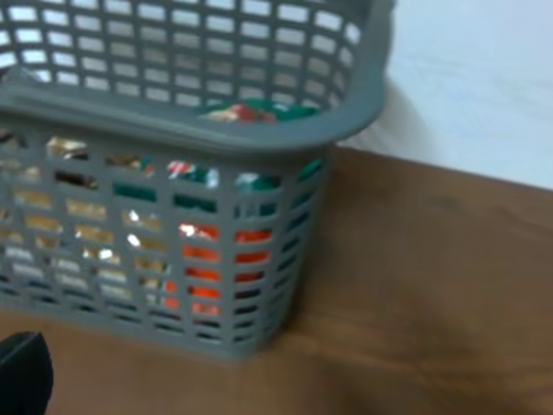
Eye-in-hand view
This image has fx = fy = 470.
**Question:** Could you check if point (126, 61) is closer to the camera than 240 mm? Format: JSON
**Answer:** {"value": false}

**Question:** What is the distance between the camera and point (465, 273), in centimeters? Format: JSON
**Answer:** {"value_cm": 52.4}

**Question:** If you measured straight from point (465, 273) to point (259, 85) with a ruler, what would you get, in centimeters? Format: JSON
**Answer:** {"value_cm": 31.4}

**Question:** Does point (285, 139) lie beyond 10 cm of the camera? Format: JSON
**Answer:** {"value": true}

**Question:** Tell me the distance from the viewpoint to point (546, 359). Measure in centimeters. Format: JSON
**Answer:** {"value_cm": 44.4}

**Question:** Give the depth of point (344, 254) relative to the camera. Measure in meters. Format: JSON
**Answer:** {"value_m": 0.540}

